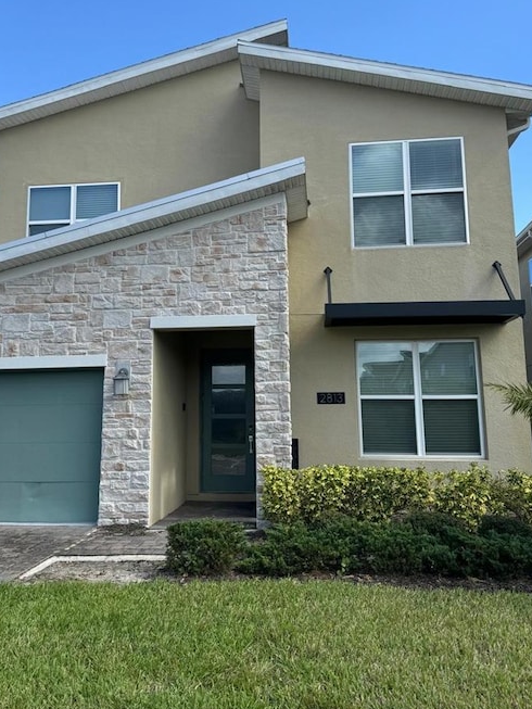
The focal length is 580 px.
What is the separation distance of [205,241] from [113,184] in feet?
13.3

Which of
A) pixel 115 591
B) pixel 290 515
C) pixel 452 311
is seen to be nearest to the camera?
pixel 115 591

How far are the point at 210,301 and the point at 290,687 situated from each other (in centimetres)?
602

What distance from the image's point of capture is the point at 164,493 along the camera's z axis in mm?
9441

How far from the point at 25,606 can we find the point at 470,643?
3.58 meters

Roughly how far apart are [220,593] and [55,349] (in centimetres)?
502

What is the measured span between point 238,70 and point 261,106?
2.37m

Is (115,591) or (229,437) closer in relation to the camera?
(115,591)

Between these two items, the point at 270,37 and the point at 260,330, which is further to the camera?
the point at 270,37

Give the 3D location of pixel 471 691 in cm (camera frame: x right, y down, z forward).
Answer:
(121, 198, 364)

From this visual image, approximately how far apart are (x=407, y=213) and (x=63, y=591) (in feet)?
25.9

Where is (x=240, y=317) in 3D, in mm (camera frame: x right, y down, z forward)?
(-390, -567, 8793)

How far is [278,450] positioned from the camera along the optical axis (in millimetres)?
8465

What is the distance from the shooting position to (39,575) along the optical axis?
6.22 m

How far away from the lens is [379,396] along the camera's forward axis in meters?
9.85

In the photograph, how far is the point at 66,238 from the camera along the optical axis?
28.6ft

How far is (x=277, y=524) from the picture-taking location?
7414 mm

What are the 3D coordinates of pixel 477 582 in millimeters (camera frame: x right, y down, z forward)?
(2114, 2277, 6124)

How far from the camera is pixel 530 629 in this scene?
15.4 feet

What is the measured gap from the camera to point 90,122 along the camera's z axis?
39.9 ft

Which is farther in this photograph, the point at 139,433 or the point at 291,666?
the point at 139,433

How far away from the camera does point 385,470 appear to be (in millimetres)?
8093

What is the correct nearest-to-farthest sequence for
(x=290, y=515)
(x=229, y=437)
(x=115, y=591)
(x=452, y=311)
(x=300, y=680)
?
(x=300, y=680), (x=115, y=591), (x=290, y=515), (x=452, y=311), (x=229, y=437)
